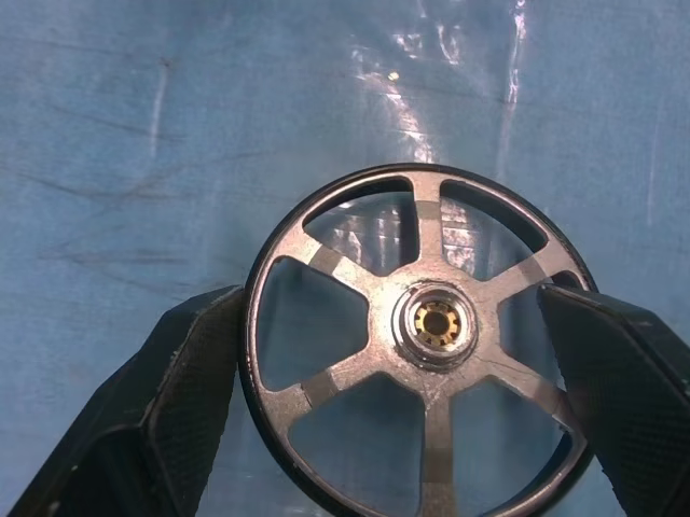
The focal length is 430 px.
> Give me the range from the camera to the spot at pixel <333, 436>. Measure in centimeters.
11.4 centimeters
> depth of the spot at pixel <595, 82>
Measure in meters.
0.125 meters
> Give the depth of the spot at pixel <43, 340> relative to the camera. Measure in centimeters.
11.9 centimeters
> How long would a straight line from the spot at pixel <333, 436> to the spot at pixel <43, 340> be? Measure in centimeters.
8.7 centimeters
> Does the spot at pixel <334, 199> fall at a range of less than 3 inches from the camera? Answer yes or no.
no
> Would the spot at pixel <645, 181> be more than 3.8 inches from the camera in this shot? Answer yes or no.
yes
